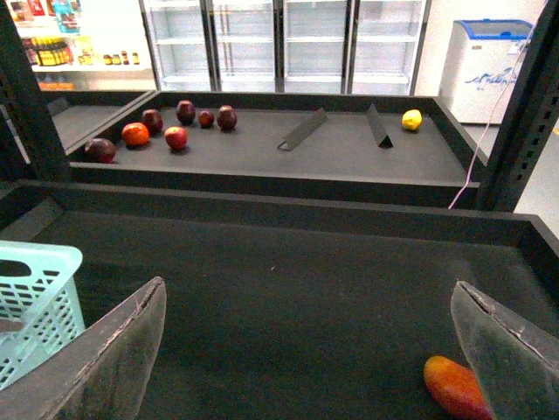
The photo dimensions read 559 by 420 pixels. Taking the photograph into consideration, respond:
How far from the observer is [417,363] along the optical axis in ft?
1.73

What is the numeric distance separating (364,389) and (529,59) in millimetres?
636

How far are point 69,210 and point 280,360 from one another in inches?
27.41

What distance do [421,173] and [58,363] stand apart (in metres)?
1.06

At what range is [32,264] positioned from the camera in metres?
0.48

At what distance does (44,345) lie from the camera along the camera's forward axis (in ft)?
1.41

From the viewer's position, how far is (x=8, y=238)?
77.8 centimetres

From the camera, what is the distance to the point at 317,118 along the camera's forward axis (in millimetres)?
1388

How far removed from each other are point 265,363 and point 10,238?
2.171 ft

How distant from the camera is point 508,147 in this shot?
0.70m

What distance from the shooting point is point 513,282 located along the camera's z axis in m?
0.67

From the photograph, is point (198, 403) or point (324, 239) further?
point (324, 239)

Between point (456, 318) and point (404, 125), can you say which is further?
point (404, 125)

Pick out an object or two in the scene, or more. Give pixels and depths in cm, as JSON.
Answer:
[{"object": "orange fruit", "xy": [135, 133], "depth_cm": 120.2}]

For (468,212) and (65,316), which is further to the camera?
(468,212)

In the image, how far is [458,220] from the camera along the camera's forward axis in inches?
29.26

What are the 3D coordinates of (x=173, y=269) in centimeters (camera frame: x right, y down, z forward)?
(-21.9, 11.3, 71.5)

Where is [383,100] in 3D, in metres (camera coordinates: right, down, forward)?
(0.436, -0.479, 1.460)
